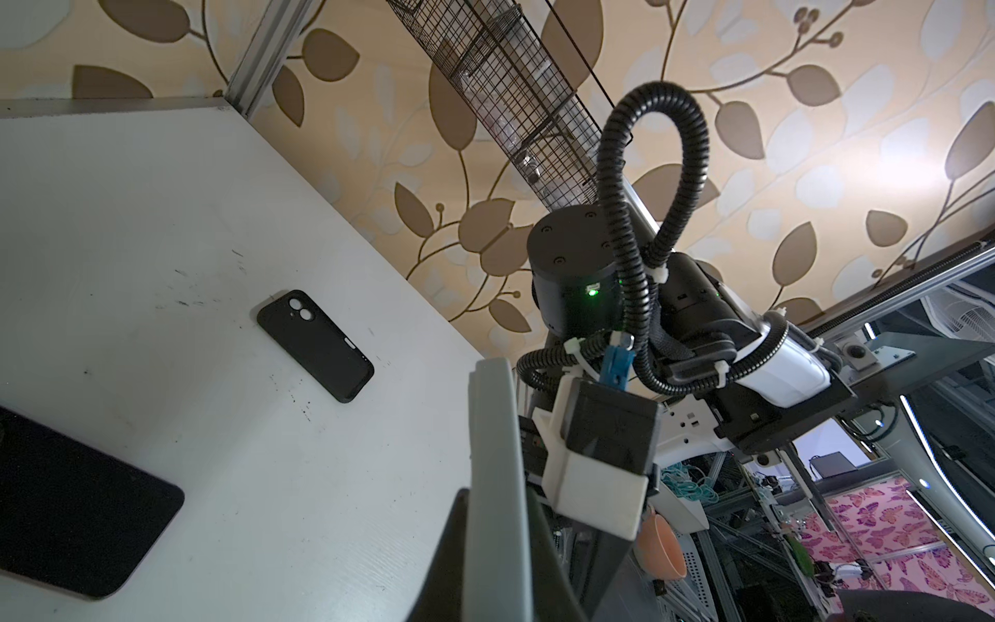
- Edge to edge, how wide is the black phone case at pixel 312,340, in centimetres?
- roughly 7.1 cm
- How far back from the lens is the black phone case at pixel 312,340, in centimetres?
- It's about 45.1 cm away.
